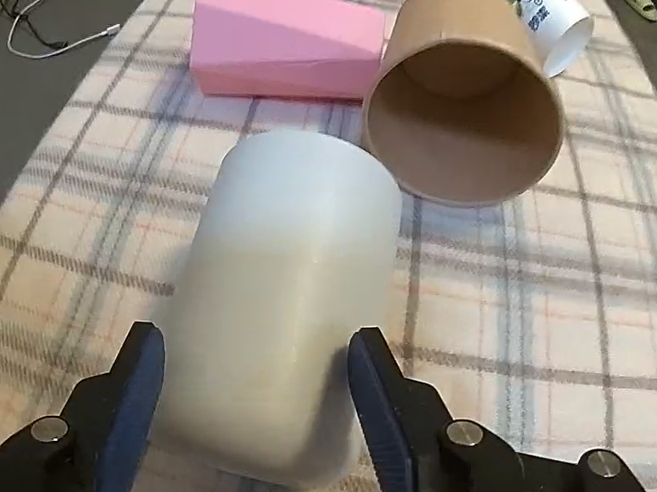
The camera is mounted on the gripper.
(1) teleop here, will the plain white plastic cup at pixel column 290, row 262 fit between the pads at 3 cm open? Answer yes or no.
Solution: No
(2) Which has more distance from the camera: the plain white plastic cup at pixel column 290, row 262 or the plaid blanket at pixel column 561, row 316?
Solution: The plaid blanket
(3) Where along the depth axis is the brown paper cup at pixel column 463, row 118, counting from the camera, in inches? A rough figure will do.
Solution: 10 in
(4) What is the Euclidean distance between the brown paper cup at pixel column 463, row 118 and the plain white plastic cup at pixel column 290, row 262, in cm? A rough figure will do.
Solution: 17 cm
